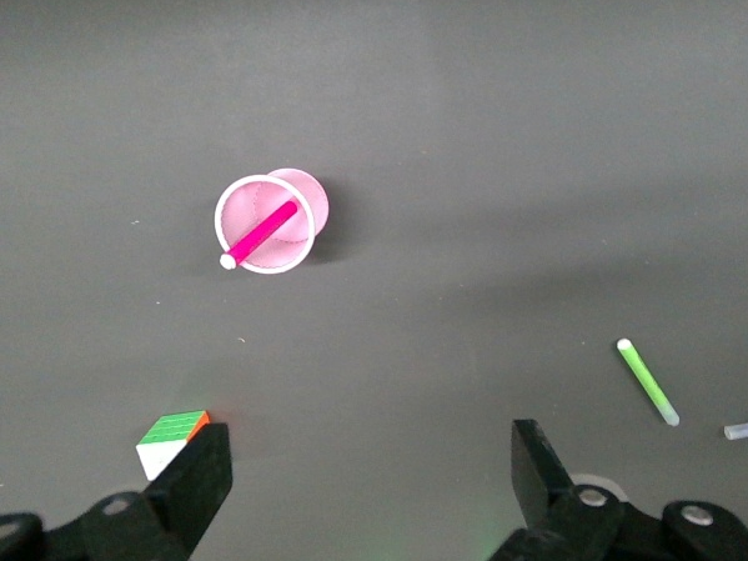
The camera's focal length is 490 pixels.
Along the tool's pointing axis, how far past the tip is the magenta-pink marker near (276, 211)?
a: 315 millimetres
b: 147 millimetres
a
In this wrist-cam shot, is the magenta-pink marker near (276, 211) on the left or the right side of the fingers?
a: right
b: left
b
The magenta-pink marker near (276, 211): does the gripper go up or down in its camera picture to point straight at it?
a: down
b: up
b
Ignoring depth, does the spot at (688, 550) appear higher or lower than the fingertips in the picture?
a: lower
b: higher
a
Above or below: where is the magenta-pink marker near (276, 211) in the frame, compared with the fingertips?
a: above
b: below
a
